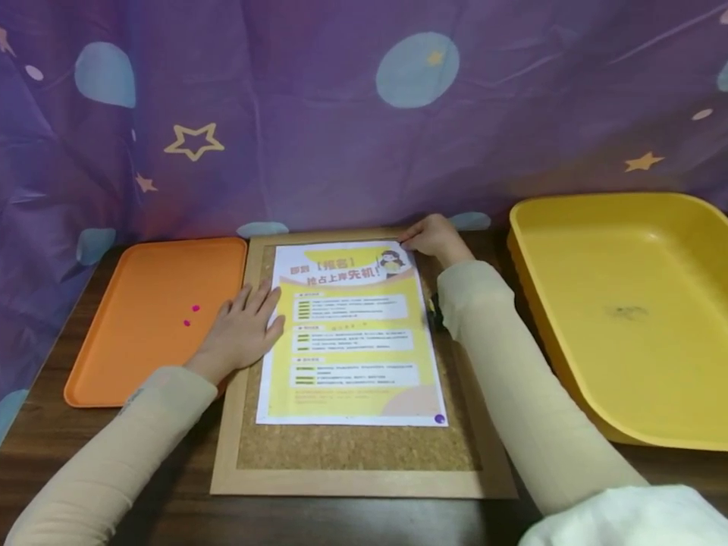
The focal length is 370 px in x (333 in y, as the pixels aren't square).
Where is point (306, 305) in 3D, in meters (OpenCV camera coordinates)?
(-0.080, 0.051, 0.511)

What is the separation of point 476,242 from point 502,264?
2.13 inches

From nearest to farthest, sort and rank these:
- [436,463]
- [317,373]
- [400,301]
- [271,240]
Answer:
[436,463], [317,373], [400,301], [271,240]

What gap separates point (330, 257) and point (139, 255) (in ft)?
1.04

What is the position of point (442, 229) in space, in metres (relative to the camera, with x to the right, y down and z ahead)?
(0.098, -0.061, 0.494)

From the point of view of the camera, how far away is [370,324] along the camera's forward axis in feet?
1.63

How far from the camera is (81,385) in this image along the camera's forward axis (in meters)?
0.43

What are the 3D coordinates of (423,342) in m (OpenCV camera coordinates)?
(0.072, 0.095, 0.478)

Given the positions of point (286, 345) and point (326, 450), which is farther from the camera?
point (286, 345)

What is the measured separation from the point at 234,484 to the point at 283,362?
0.498ft

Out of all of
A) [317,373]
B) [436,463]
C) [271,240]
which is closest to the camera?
[436,463]

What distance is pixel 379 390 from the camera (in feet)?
1.44

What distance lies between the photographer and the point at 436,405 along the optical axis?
0.43 meters

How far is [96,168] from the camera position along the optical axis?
43.5 cm

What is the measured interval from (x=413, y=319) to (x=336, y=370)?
0.412 ft

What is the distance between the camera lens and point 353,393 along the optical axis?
434mm

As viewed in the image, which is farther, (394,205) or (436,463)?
(394,205)

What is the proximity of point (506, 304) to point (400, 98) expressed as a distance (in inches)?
9.58

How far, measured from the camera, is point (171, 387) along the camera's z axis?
1.098 ft

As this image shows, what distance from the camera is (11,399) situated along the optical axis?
1.321 ft

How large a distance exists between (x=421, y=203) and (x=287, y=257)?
21.5cm

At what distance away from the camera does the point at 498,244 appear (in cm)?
59.4

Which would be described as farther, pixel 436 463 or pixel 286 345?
pixel 286 345
